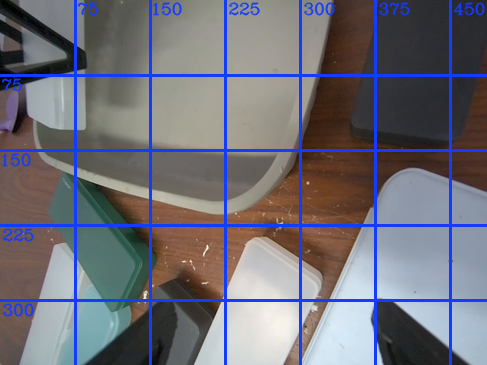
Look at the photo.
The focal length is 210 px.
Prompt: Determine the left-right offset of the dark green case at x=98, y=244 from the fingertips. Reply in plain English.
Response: Maybe 20.2 cm left.

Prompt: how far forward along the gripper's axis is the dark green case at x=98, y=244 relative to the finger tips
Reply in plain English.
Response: About 14.3 cm along the axis.

